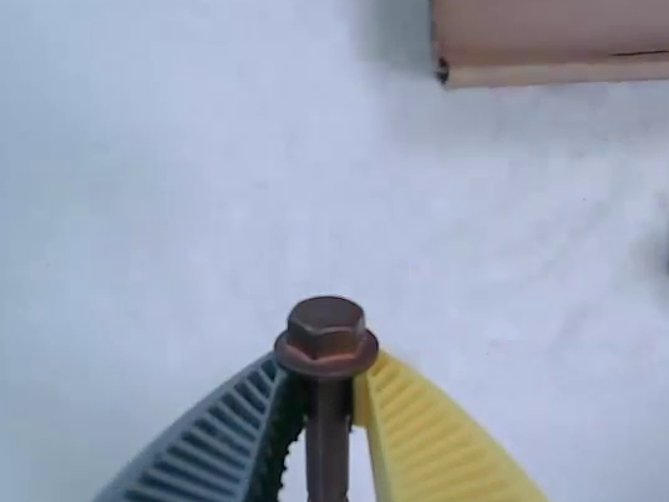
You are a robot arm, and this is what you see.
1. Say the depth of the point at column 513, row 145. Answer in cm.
About 22 centimeters.
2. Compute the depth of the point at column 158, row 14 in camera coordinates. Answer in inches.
Maybe 8 inches.
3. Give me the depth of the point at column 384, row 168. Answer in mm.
225 millimeters, roughly.
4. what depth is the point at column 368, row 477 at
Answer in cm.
About 26 centimeters from the camera.
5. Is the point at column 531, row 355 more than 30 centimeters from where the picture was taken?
No.
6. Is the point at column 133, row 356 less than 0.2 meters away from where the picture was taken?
No.
